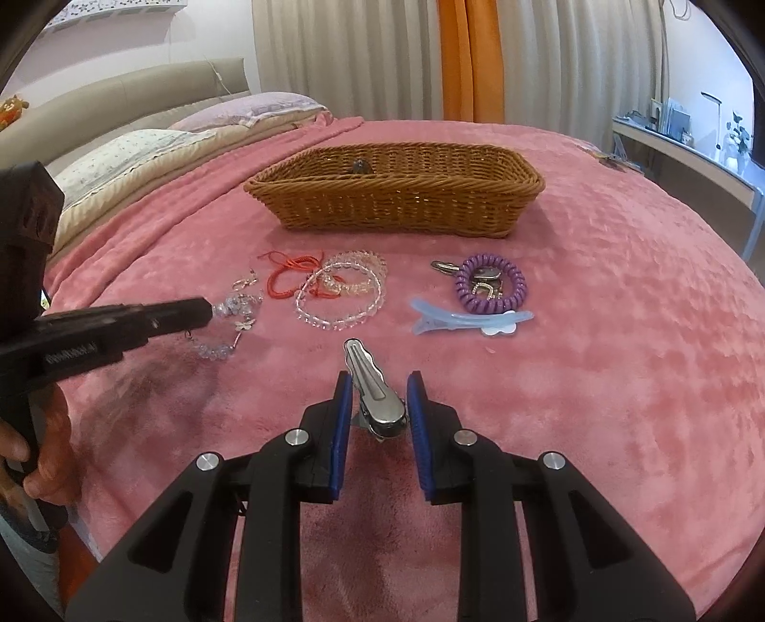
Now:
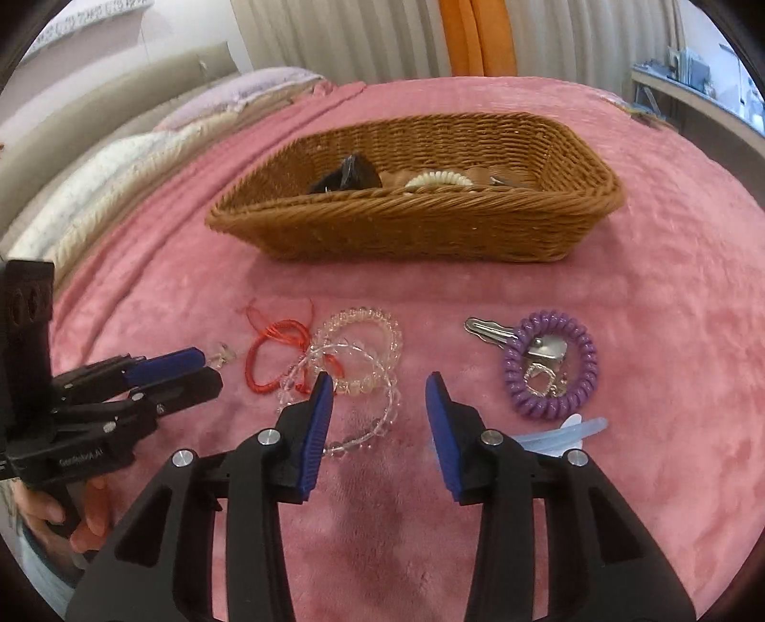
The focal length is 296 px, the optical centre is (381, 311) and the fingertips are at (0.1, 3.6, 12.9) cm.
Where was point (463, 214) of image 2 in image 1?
[432, 192]
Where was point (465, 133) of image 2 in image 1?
[443, 158]
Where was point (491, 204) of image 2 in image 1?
[451, 184]
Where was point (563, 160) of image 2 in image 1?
[512, 175]
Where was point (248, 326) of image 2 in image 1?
[269, 264]
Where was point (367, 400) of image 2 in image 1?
[362, 296]
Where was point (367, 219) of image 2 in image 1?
[370, 194]
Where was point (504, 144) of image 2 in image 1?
[472, 168]
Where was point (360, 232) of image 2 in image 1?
[362, 207]
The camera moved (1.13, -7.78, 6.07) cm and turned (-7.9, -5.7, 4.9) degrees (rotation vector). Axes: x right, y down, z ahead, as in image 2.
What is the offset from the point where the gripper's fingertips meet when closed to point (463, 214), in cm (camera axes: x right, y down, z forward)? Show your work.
Match in image 1: (432, 192)
Lens distortion: too large to triangulate
Depth by eye ≈ 13.7 cm
Right of the camera ≈ 4.1 cm
Down from the camera ≈ -4.8 cm
Offset = (right, down, depth) − fingertips = (4.1, -4.8, 13.7) − (0.1, 3.6, 12.9) = (4.0, -8.4, 0.8) cm
Between the fingers? no
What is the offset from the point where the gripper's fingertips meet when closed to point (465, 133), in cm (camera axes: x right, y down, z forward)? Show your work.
Match in image 1: (443, 158)
Lens distortion: too large to triangulate
Depth by eye ≈ 24.3 cm
Right of the camera ≈ 8.3 cm
Down from the camera ≈ -17.4 cm
Offset = (right, down, depth) − fingertips = (8.3, -17.4, 24.3) − (0.1, 3.6, 12.9) = (8.2, -21.0, 11.4) cm
Between the fingers? no
